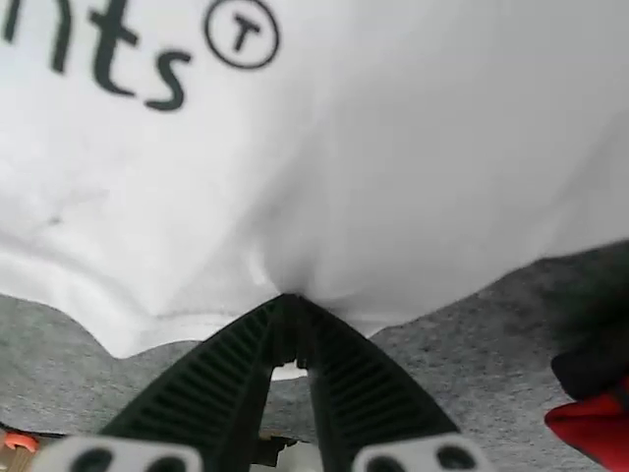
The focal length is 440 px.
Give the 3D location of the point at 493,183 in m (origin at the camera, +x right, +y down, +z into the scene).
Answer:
(0.040, -0.012, 0.104)

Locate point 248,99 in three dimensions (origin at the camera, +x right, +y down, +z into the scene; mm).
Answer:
(-16, -30, 96)

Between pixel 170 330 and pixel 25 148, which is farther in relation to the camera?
pixel 170 330

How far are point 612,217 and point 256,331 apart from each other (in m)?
0.091

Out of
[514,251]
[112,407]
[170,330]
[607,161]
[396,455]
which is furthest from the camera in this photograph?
[112,407]

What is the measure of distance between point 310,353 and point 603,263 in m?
0.083

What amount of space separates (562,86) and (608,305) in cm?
8.0

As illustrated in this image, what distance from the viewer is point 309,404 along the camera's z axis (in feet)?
0.691

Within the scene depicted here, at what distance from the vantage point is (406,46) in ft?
0.275

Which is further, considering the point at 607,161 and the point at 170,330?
the point at 170,330

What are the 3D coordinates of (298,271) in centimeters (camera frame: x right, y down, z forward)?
(-0.8, 1.0, 12.8)

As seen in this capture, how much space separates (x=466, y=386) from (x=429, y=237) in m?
0.097

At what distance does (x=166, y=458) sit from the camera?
0.072m

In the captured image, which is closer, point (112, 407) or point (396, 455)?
point (396, 455)

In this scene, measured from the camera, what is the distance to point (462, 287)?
13.5 centimetres

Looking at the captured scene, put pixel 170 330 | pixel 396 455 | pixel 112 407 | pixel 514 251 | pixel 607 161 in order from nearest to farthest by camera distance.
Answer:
pixel 396 455
pixel 607 161
pixel 514 251
pixel 170 330
pixel 112 407

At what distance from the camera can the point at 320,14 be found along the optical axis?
0.082m

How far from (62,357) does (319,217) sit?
0.160 meters

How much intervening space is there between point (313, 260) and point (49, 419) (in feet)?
0.807

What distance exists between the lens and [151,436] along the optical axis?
0.267 ft

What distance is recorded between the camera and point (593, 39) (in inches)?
3.06

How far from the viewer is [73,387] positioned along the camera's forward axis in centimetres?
23.0

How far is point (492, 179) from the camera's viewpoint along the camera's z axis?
0.339 ft
